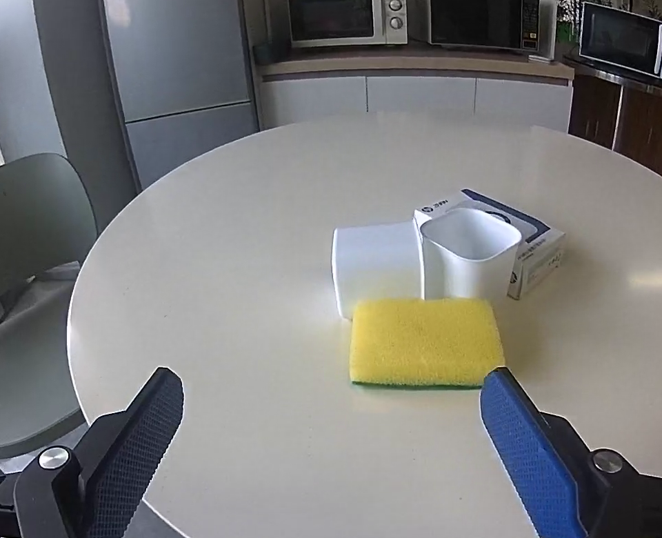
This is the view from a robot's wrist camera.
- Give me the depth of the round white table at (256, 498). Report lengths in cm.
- about 19.6 cm
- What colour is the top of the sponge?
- Yellow
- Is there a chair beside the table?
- Yes, on the left.
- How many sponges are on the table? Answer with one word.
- One
